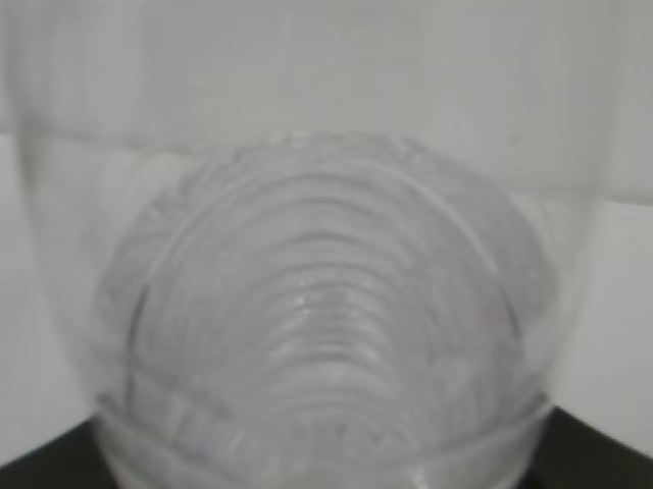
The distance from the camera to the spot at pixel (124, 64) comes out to 443 millimetres.
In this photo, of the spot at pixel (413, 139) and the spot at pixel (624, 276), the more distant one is the spot at pixel (413, 139).
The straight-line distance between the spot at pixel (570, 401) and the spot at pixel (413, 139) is 233 millimetres.
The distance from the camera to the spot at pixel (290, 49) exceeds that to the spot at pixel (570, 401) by 145 millimetres.
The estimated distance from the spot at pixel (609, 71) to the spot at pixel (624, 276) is 142 millimetres.
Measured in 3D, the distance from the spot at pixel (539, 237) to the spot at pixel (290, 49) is 243 millimetres.
